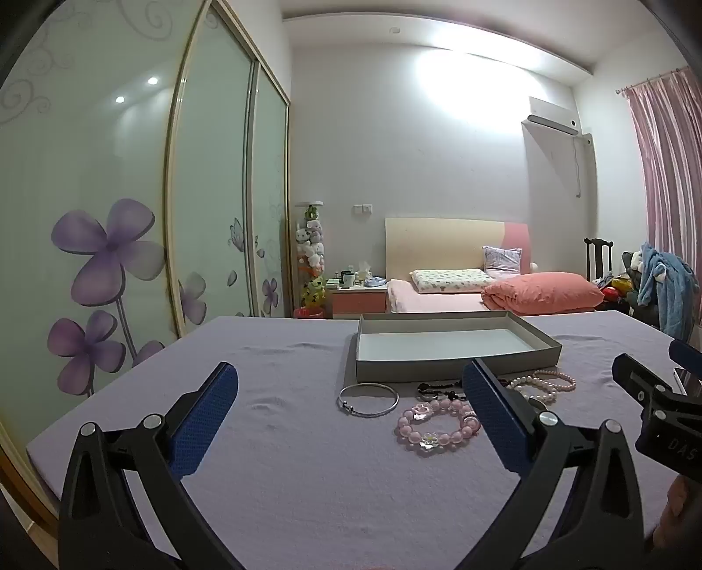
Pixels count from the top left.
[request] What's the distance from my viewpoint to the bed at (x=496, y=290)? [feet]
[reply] about 4.9 ft
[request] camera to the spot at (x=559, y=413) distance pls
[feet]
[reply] about 0.7 ft
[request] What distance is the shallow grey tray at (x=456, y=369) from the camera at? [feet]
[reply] about 1.1 ft
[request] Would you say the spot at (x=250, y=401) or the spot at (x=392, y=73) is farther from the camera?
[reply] the spot at (x=392, y=73)
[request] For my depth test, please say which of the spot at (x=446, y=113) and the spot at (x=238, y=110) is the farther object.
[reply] the spot at (x=446, y=113)
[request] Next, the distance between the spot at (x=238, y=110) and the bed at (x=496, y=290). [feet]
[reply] about 6.4 ft
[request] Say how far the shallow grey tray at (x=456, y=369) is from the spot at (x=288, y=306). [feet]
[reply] about 7.3 ft
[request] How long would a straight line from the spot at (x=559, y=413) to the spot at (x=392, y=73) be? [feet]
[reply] about 9.7 ft
